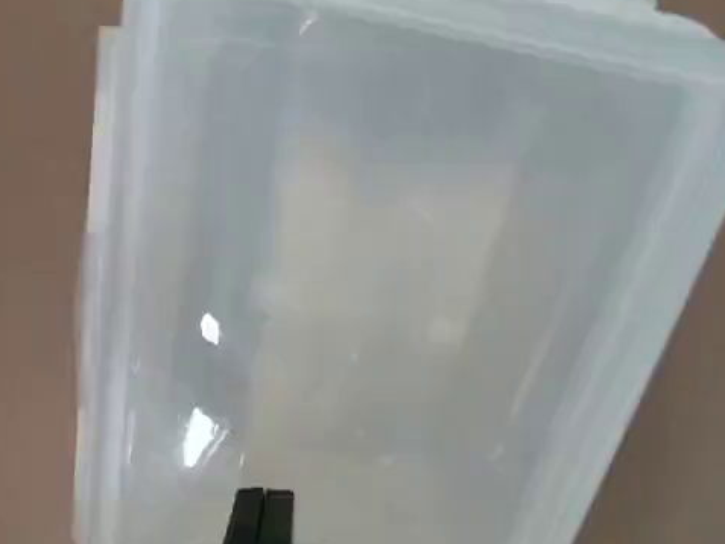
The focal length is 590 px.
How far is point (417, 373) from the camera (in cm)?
29.7
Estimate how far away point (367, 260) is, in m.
0.276
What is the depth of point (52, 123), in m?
0.258
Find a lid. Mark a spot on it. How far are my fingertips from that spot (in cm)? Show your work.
Where the fingertips would meet: at (269, 514), depth: about 15.6 cm
Lid: at (405, 245), depth: about 27.3 cm
Ahead = object depth - fingertip depth = 27.3 - 15.6 = 11.7 cm
Right of the fingertips: about 5.6 cm
Down from the fingertips: about -8.4 cm
Distance = sqrt(ahead^2 + right^2 + down^2) = sqrt(11.7^2 + 5.6^2 + (-8.4)^2) = 15.5 cm
